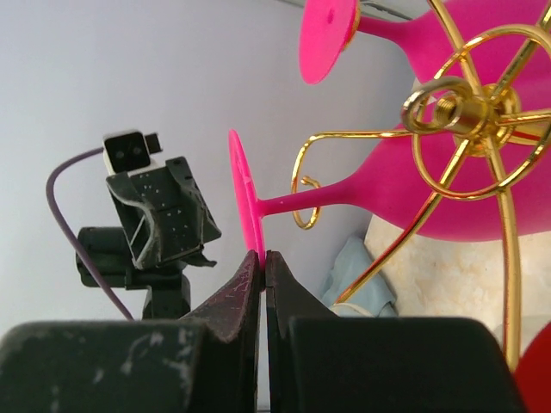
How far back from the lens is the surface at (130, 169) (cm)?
The depth is 36.6 cm.
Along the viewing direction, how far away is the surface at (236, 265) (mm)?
The surface at (236, 265) sits about 779 mm away.
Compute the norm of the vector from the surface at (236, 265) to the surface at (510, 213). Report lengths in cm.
Just about 70.5 cm.
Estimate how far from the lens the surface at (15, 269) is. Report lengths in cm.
I'd estimate 66.6 cm.
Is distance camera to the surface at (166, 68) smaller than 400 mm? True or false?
False.
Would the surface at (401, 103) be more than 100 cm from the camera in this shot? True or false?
False.
